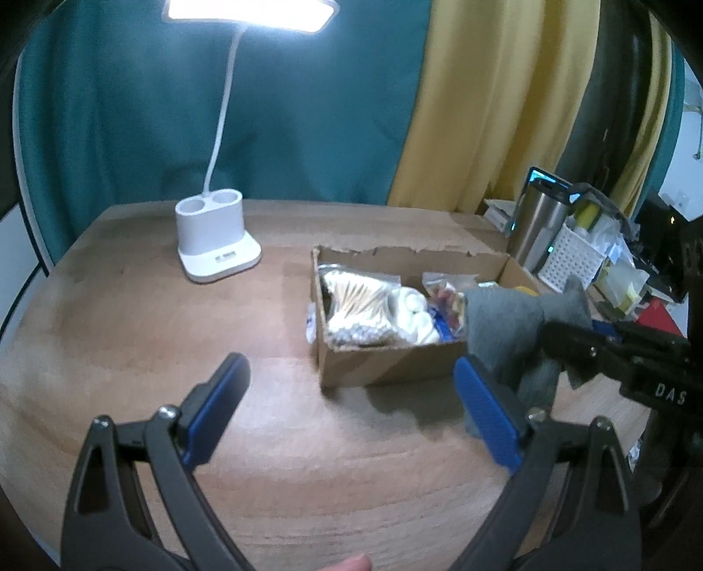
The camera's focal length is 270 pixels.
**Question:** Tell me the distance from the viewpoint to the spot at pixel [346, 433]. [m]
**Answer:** 0.188

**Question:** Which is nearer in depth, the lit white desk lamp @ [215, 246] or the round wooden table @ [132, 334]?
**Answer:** round wooden table

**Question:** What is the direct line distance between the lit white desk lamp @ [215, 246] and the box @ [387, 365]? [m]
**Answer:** 0.254

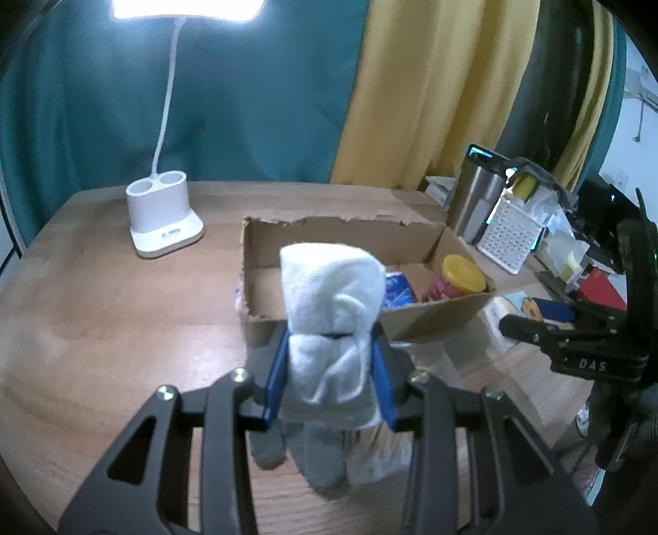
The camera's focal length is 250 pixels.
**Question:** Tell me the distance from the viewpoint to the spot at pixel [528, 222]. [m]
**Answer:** 0.322

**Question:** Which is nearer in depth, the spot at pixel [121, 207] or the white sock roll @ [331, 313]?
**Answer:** white sock roll @ [331, 313]

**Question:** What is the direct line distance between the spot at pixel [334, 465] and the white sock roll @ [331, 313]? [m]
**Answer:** 0.125

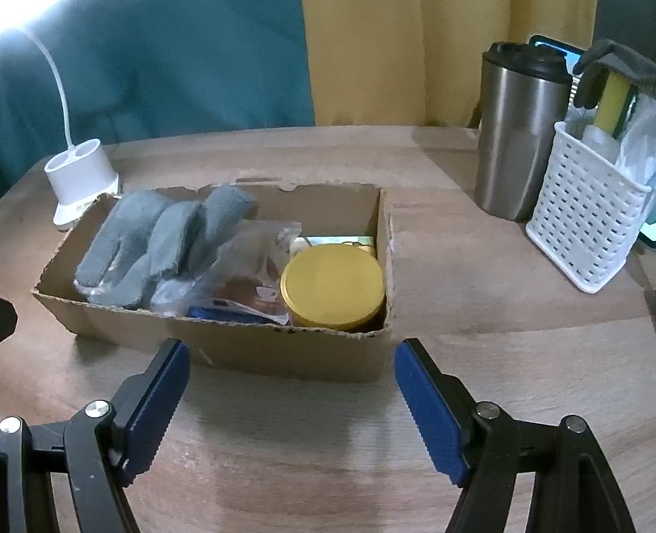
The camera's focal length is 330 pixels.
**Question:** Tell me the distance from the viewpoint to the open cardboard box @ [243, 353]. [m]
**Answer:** 0.183

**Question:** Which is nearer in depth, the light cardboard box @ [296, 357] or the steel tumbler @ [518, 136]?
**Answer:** light cardboard box

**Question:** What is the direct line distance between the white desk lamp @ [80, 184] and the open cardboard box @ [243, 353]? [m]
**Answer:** 0.350

